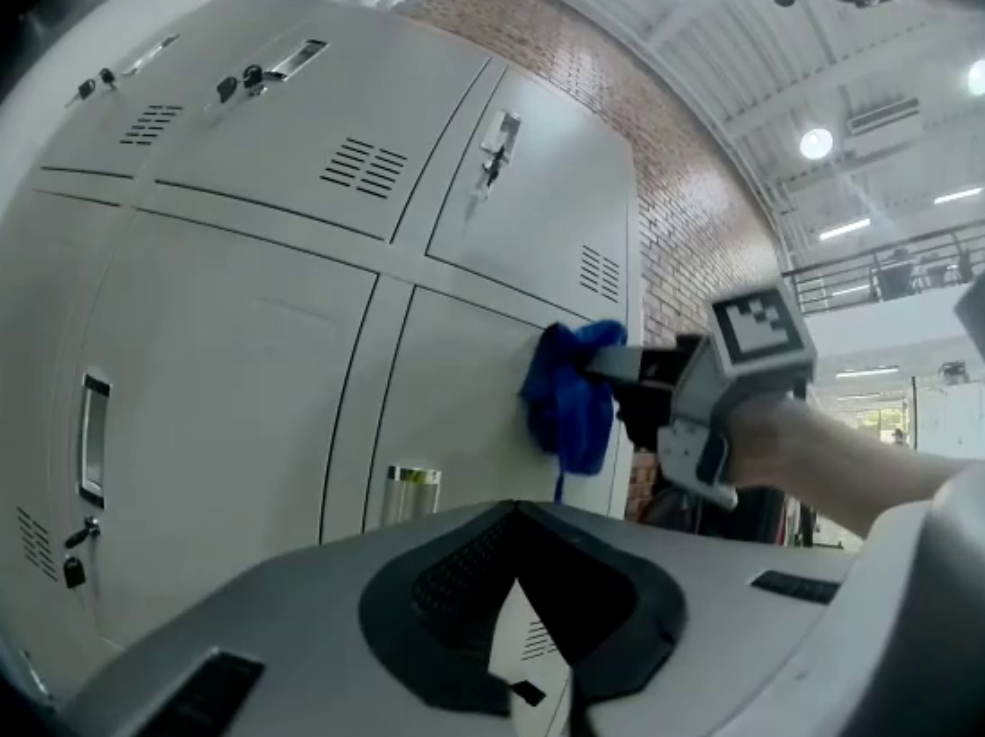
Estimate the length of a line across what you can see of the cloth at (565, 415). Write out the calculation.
True span: about 12.5 cm
Opposite edges: (558, 464), (578, 326)
Apparent span = sqrt((578 - 558)^2 + (464 - 326)^2) = 139 px
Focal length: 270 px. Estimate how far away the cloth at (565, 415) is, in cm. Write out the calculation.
Depth = focal length * true span / apparent span = 270 * 12.5 / 139 = 24.3 cm
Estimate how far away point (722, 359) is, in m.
0.15
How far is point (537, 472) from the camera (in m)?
0.25
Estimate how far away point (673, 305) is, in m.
1.16
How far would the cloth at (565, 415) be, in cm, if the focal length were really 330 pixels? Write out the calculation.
Depth = focal length * true span / apparent span = 330 * 12.5 / 139 = 29.7 cm
